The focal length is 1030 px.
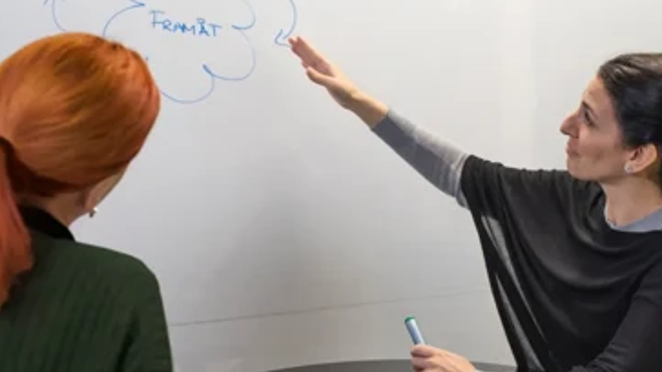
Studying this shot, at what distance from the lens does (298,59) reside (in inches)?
71.0

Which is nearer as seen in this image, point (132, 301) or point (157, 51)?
point (132, 301)

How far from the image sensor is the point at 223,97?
1742 mm

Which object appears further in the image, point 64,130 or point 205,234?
point 205,234

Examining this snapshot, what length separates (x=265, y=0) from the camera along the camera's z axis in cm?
176

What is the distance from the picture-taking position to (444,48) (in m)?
1.96

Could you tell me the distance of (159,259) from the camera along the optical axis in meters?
1.71

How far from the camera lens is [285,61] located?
5.88ft

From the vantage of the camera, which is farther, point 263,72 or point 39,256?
point 263,72

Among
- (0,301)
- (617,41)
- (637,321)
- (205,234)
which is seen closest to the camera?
(0,301)

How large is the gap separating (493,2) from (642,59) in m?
0.50

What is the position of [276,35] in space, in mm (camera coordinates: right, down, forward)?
(-95, -260, 1776)

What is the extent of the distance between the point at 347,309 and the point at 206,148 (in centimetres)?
41

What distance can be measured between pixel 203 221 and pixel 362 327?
381mm

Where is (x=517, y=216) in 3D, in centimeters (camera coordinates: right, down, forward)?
(31, 5, 174)

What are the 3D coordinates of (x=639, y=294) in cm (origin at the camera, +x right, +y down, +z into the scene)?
(45, 16, 150)

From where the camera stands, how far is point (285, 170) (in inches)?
71.7

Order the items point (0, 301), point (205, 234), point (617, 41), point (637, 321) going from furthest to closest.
point (617, 41) → point (205, 234) → point (637, 321) → point (0, 301)

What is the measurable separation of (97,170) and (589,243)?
86 cm

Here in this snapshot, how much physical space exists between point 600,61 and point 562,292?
68 centimetres

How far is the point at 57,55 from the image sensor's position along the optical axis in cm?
104

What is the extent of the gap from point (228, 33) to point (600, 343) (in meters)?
0.78

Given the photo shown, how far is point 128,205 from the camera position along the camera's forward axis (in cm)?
168
